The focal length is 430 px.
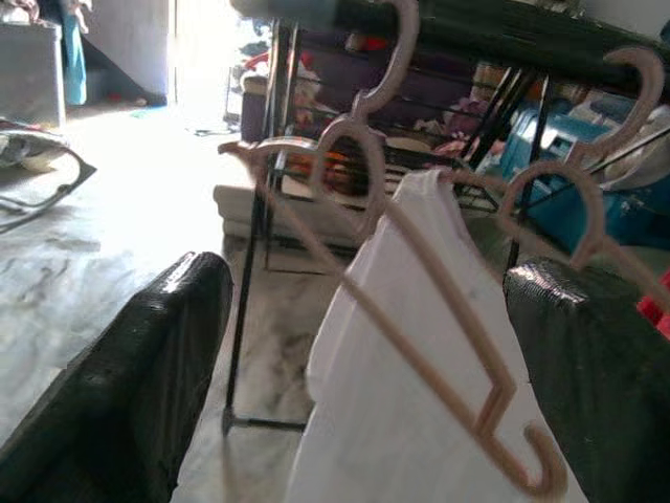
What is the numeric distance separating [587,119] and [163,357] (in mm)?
1286

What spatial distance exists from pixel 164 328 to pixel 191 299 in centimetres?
1.1

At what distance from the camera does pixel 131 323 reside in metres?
0.068

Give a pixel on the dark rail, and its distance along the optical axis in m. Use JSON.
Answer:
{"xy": [501, 30], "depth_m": 0.254}

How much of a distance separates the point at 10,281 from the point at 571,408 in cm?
142.7

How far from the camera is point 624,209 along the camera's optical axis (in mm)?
871

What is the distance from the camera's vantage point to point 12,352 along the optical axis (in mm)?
966

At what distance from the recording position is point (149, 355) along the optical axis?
63mm

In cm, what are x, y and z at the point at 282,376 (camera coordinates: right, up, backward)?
(-13.4, -31.8, -105.4)

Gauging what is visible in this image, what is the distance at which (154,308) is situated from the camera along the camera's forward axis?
0.071 m

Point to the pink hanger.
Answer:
(418, 262)

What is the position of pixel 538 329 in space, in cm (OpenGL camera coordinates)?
(4.1, -1.7, -8.7)

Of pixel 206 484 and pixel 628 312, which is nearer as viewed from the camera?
pixel 628 312

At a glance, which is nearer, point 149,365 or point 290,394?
point 149,365

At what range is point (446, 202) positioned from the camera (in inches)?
14.25

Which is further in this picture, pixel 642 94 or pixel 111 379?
pixel 642 94

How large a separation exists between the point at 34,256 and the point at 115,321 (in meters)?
1.476

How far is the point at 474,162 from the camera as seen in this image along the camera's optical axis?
3.868 feet

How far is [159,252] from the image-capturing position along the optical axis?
55.55 inches
